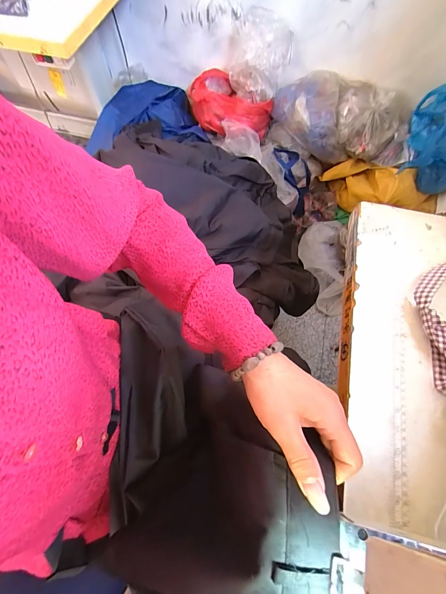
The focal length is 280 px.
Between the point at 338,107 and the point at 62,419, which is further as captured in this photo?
the point at 338,107

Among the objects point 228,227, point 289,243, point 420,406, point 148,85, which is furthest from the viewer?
point 148,85

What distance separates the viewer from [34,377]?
0.193 metres

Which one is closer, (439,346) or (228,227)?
(439,346)

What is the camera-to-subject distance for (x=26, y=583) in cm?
44.9

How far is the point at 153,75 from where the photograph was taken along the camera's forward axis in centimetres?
128.7

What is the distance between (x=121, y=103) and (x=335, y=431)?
1.534m

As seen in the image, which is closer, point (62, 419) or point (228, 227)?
point (62, 419)

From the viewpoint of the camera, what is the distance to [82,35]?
0.816m

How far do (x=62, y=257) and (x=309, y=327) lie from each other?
1.094 meters

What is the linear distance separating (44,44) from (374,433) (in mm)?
1172

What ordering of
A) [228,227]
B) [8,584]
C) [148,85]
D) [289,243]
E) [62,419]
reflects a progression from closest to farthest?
[62,419] → [8,584] → [228,227] → [289,243] → [148,85]

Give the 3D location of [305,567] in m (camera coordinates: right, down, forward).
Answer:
(0.057, 0.189, 0.197)

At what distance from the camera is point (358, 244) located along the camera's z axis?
482 millimetres

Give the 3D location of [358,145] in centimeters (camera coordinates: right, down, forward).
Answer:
(55.2, -61.8, 115.0)

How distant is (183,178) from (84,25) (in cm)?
53.9

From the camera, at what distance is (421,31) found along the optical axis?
0.977 meters

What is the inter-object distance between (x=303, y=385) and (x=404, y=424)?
223 millimetres

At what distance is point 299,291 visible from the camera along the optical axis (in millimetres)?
800

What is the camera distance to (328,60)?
114.1cm

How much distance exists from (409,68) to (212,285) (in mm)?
1374

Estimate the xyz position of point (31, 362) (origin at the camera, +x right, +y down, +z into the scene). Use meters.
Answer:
(-0.129, 0.044, 0.189)

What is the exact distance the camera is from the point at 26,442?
205mm
